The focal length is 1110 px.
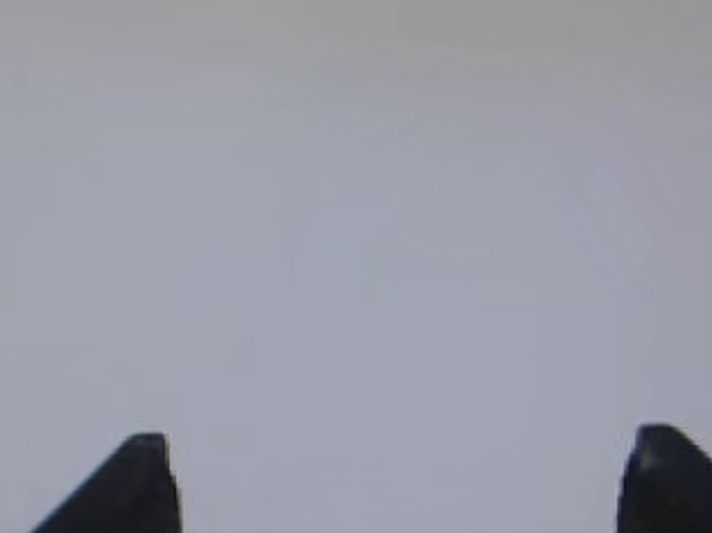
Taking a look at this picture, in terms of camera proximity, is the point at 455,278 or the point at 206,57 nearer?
the point at 455,278

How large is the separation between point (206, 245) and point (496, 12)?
174 millimetres

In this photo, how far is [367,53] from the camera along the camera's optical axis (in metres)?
0.473

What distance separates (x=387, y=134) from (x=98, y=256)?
12.3 centimetres

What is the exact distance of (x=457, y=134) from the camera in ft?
1.460

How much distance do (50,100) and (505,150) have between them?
0.186 meters

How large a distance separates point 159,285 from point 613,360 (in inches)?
6.43

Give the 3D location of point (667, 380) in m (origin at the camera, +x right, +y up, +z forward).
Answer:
(0.107, -0.039, 0.378)

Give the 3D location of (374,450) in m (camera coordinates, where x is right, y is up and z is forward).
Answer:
(0.006, -0.060, 0.364)

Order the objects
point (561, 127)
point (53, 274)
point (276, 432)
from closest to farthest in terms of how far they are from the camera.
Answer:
point (276, 432)
point (53, 274)
point (561, 127)

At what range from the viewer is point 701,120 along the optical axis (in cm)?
44.8

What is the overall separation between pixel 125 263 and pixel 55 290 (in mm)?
26

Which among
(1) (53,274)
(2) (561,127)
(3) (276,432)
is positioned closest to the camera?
(3) (276,432)

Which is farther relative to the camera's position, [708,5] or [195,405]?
[708,5]

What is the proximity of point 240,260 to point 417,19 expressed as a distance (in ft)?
0.487

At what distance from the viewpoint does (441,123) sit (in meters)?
0.449

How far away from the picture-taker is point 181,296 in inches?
15.76

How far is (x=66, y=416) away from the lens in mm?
373

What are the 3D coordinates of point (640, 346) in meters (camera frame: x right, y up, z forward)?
(0.100, -0.028, 0.387)

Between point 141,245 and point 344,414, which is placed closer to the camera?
point 344,414

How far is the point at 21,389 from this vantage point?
1.244 ft

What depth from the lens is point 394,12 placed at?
0.488 meters

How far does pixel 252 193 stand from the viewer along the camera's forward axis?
0.428 m
